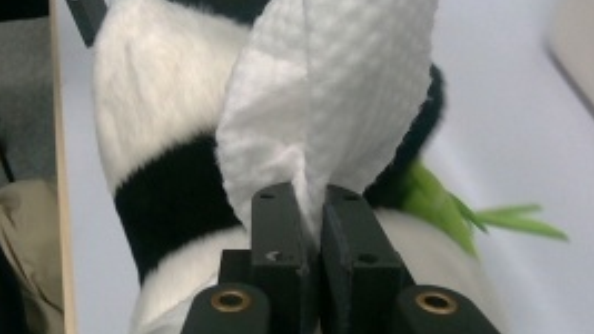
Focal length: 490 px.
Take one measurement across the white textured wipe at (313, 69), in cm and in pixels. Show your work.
Real size ≈ 4.0 cm
Endpoints: (240, 62), (428, 82)
Size in pixels = √((428 − 240)² + (82 − 62)²) = 189 px
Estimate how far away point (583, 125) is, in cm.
29.3
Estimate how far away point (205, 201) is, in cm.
13.0
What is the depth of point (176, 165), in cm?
13.8
